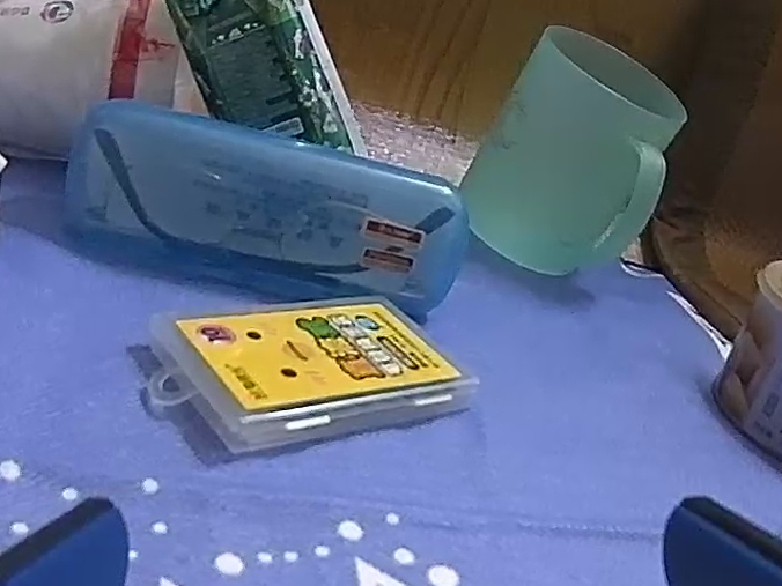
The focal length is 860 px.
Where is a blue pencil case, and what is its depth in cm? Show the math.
Pixel: (258, 204)
Endpoints: (66, 169), (465, 257)
Size in the image = sqrt((465 - 66)**2 + (257 - 169)**2) = 409 px
True size ~ 14.8 cm
Depth = focal length * true size / size in the image = 860 * 14.8 / 409 = 31.1 cm
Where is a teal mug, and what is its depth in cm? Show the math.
Pixel: (567, 155)
Endpoints: (497, 118), (655, 207)
Size in the image = sqrt((655 - 497)**2 + (207 - 118)**2) = 181 px
True size ~ 8.5 cm
Depth = focal length * true size / size in the image = 860 * 8.5 / 181 = 40.4 cm
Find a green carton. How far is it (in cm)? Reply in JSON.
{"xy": [258, 45], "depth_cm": 30.9}
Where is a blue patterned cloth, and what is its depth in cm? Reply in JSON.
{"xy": [501, 460], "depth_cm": 25.2}
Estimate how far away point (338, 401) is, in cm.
23.5
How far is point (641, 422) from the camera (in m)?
0.295
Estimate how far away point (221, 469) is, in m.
0.212
